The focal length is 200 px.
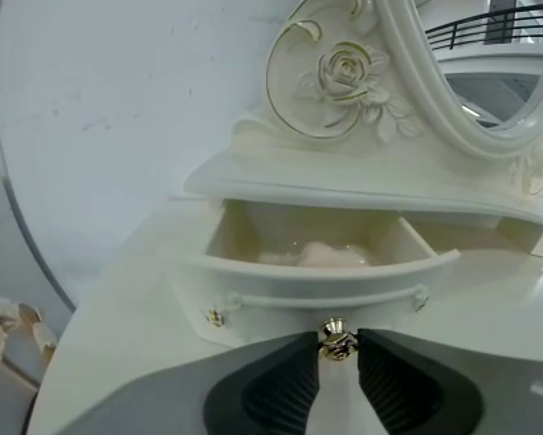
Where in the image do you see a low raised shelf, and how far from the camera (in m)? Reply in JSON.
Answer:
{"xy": [338, 187], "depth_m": 0.134}

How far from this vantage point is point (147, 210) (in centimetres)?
33.5

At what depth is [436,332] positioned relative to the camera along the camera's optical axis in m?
0.113

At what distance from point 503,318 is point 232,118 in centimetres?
41.1

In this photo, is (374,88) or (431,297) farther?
(374,88)

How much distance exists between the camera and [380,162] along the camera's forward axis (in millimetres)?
249

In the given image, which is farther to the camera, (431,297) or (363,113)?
(363,113)

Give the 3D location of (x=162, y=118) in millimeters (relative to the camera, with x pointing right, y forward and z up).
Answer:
(-157, 270, 137)

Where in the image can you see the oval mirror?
(470, 20)

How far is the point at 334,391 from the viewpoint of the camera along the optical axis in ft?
0.298

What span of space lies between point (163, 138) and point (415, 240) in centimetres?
33.6

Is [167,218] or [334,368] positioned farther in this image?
[167,218]

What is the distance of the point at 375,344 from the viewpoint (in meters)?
0.074

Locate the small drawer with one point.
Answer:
(313, 261)

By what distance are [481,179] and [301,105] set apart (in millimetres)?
343

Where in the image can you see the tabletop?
(101,352)

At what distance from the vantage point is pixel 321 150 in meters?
0.251

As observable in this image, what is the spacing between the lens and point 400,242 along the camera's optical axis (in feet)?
0.468

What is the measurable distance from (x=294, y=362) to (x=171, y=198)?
12.45 inches

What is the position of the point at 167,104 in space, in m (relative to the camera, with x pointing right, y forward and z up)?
(-0.147, 0.261, 0.153)

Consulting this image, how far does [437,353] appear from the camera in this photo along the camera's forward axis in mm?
51
